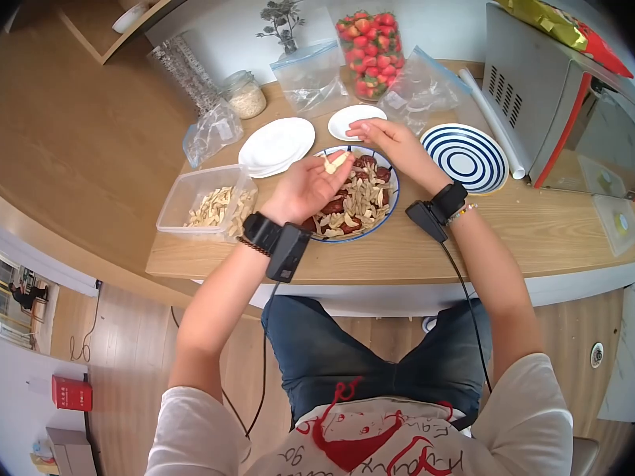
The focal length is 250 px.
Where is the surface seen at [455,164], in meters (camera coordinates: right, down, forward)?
(0.256, -0.138, 0.387)

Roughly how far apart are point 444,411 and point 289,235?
0.378 meters

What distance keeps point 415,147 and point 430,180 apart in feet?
0.161

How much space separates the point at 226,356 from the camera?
1201 mm

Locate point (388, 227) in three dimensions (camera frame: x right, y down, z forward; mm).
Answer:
(118, -18, 395)

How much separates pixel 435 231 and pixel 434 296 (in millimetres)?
591

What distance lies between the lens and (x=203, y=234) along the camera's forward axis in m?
0.495

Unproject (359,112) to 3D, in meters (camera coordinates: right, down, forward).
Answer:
(0.097, -0.290, 0.506)

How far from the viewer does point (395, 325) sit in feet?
3.523

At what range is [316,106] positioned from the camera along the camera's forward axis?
0.550m

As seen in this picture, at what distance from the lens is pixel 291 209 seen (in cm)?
29.5

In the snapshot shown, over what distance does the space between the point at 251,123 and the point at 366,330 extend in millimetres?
1008

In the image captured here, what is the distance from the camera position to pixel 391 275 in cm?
36.5

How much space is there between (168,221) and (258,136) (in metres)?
0.315

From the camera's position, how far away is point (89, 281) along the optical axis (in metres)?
1.831

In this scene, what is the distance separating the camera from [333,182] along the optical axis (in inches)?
13.54

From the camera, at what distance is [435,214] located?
314 mm
